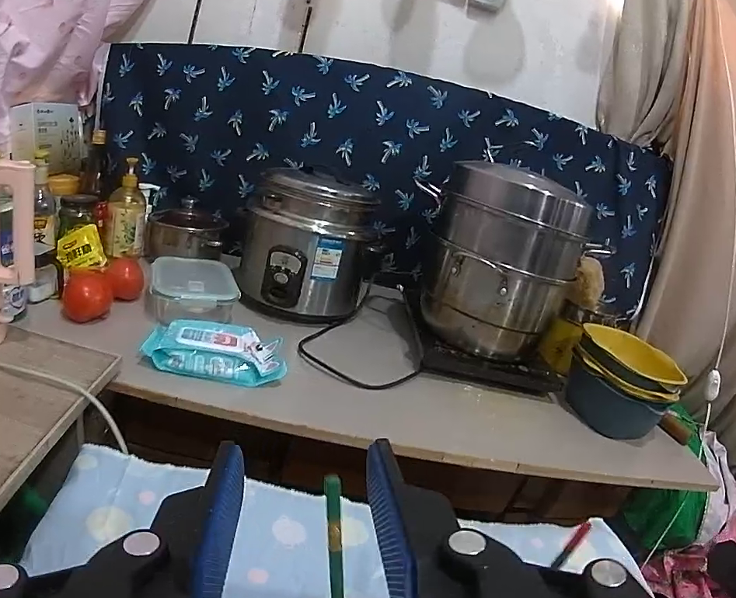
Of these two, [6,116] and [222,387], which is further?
[6,116]

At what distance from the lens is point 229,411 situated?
0.577 metres

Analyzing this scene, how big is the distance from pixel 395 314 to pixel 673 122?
0.918 metres

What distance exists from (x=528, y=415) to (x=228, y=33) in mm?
1104

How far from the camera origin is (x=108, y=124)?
100.8 cm

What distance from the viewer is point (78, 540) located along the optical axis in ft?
1.065

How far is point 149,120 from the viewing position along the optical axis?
1.024m

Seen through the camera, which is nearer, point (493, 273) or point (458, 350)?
point (493, 273)

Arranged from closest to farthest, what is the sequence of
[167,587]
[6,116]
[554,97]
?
[167,587] < [6,116] < [554,97]

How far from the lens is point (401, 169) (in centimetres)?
107.6

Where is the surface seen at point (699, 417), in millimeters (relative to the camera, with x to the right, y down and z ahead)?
(1030, 333, 1173)

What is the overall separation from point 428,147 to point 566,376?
0.584 meters

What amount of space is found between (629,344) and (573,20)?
87.5cm

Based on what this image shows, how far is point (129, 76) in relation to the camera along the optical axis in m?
0.974

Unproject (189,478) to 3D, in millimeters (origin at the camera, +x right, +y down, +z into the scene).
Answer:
(-190, 194, 463)

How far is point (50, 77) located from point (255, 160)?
0.525 m

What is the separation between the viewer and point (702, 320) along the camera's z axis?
1036 mm

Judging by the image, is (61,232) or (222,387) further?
(61,232)

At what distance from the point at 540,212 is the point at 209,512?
2.492 feet

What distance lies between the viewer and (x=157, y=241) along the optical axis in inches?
37.70

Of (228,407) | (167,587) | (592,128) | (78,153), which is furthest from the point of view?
(592,128)

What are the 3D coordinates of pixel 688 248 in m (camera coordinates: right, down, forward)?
(0.815, -0.139, 1.009)

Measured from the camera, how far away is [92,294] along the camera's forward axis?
0.667 m
